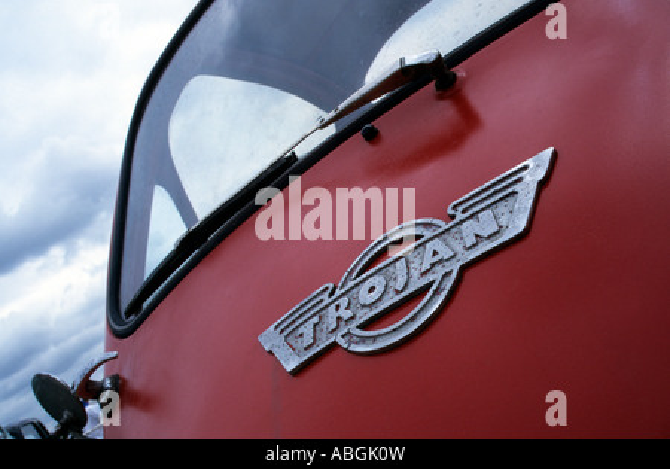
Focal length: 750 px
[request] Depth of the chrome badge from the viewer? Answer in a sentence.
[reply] Relative to the camera, the chrome badge sits at a depth of 42.0 cm.
